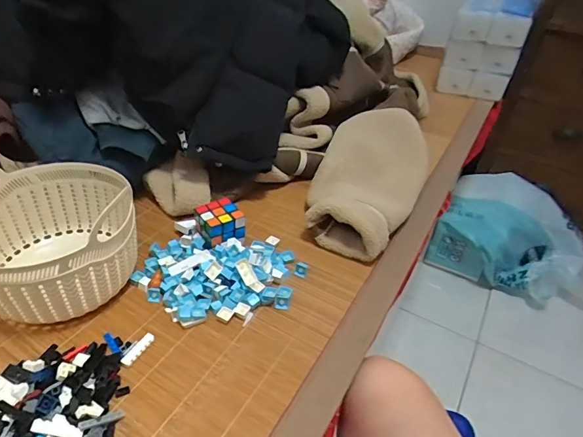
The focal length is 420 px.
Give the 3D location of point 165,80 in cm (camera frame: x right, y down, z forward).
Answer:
(-21.0, -23.0, 68.5)

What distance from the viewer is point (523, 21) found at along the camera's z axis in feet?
3.952

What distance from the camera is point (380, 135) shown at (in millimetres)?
845

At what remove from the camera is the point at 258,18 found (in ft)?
2.679

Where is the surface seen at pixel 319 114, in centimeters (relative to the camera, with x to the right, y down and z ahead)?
(5.7, -21.9, 89.1)

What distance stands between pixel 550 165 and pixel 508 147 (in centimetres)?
16.1

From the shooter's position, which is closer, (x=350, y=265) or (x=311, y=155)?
(x=350, y=265)

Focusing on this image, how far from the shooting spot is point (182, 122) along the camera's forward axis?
0.708 metres

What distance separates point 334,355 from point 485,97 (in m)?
1.053

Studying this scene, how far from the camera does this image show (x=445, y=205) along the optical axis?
97.9 cm

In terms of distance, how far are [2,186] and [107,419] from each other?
37.3 centimetres

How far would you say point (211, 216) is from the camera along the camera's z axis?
637mm

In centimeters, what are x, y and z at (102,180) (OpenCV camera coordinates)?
(-29.0, -5.9, 62.1)

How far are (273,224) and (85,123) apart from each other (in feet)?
1.193

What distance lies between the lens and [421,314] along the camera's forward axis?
4.112ft

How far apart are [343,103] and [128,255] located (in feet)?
1.912

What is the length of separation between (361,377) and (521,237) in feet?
3.393

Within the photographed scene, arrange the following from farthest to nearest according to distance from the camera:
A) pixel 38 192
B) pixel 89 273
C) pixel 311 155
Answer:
pixel 311 155, pixel 38 192, pixel 89 273

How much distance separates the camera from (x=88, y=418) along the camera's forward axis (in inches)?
16.27

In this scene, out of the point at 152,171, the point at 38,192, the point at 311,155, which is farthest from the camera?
the point at 311,155

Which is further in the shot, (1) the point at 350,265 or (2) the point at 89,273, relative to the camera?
(1) the point at 350,265

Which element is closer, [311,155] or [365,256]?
[365,256]

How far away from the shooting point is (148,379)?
0.477 meters
